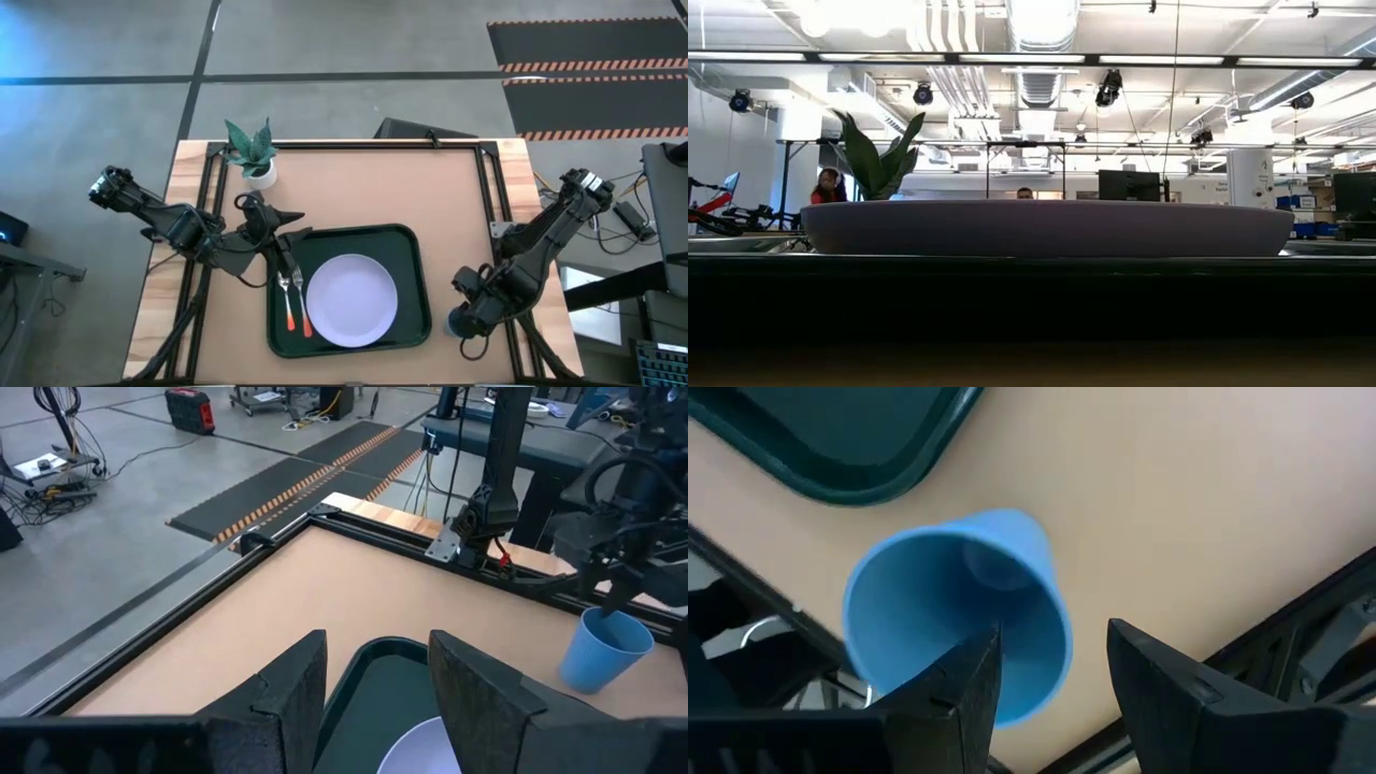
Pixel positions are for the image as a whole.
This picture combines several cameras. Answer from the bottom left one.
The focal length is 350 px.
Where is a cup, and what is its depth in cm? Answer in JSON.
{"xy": [605, 650], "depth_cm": 49.0}
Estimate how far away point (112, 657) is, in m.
0.511
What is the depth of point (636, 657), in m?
0.476
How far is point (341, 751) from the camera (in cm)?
44.7
